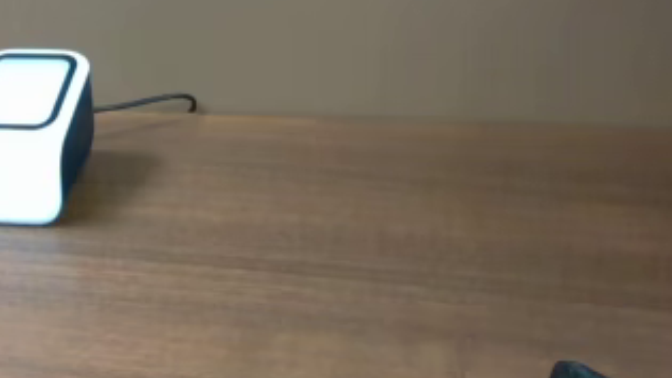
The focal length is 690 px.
(1) distance from camera to the point at (107, 221)?
A: 1.294 metres B: 0.279 metres C: 0.776 metres D: 0.466 metres
Solution: D: 0.466 metres
(2) Estimate the camera's range to the point at (50, 154).
A: 0.432 metres B: 0.683 metres C: 1.703 metres D: 1.078 metres
Solution: A: 0.432 metres
(3) How far away does the point at (417, 325) sit from the point where this was shot?
A: 0.400 metres B: 0.274 metres C: 0.188 metres
Solution: A: 0.400 metres
(4) Depth estimate for the point at (338, 103), please.
A: 0.632 metres B: 1.259 metres C: 2.511 metres
Solution: A: 0.632 metres
(5) Can you estimate how far the point at (564, 353) is from the point at (338, 103)?
A: 0.639 metres B: 0.311 metres
Solution: B: 0.311 metres
(6) How much is the distance from the point at (653, 11) to the point at (417, 325)?
A: 0.940 metres B: 0.222 metres C: 0.359 metres D: 0.581 metres
Solution: C: 0.359 metres
(7) distance camera the point at (69, 197)
A: 0.171 metres B: 0.242 metres C: 0.344 metres D: 0.488 metres
Solution: D: 0.488 metres
(8) Out of the point at (653, 11) and the point at (564, 353), which one is the farther away?
A: the point at (653, 11) B: the point at (564, 353)
Solution: A: the point at (653, 11)
